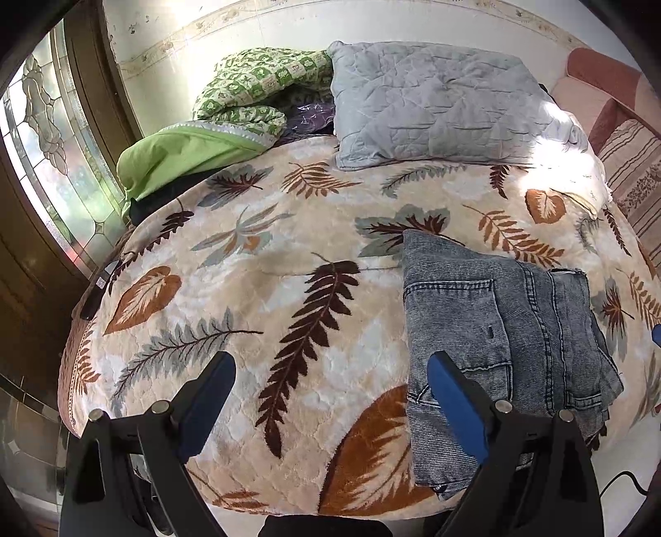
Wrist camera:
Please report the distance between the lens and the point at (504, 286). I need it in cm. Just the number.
20.1

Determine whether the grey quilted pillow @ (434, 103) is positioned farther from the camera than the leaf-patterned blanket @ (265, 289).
Yes

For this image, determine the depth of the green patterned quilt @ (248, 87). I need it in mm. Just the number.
438

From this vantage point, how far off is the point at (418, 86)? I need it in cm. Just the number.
40.0

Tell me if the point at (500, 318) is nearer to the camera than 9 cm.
No

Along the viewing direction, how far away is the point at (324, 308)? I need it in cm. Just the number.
27.1

